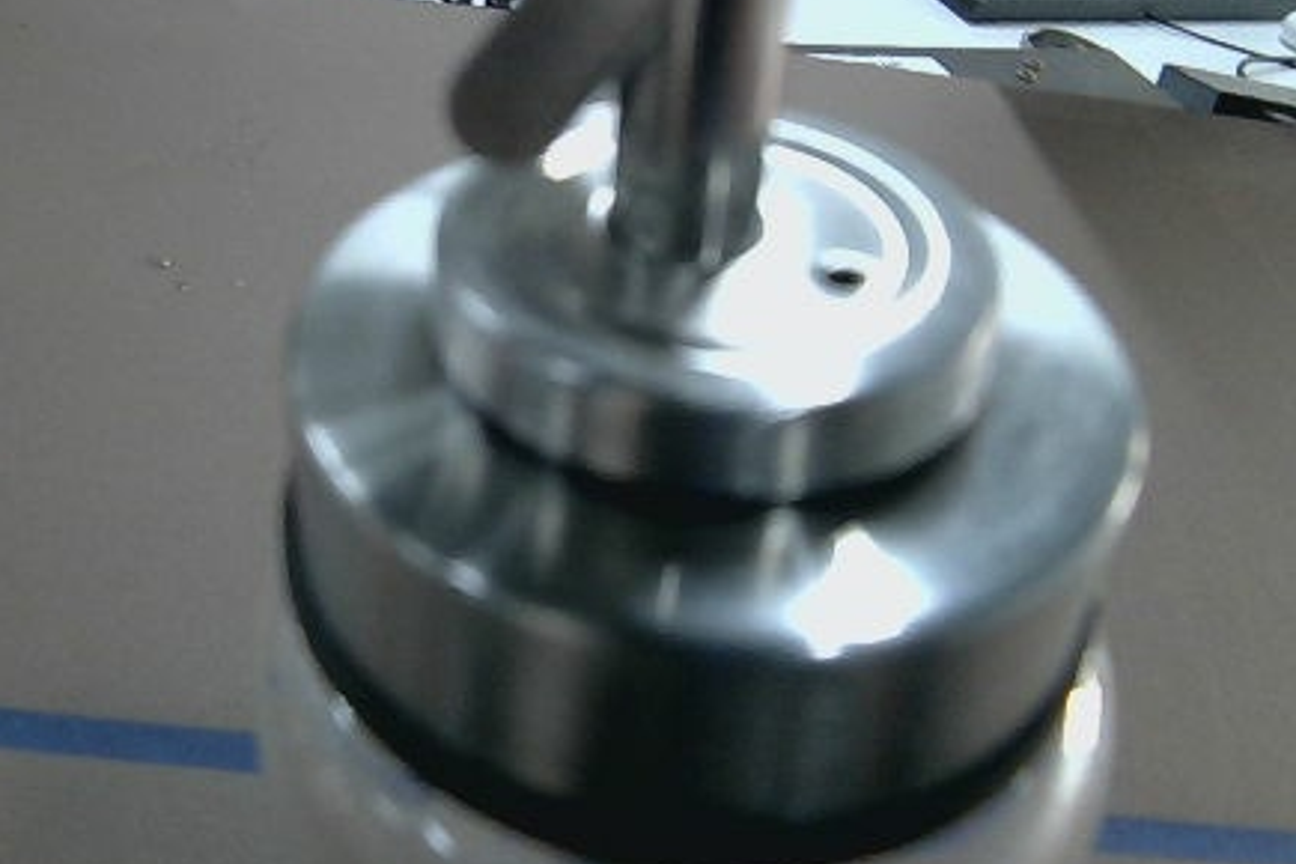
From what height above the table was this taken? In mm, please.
266 mm
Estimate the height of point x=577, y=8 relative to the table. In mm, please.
206 mm
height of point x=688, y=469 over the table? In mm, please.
165 mm
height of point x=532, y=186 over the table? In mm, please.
173 mm
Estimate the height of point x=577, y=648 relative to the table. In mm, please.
150 mm
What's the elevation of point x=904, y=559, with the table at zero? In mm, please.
158 mm
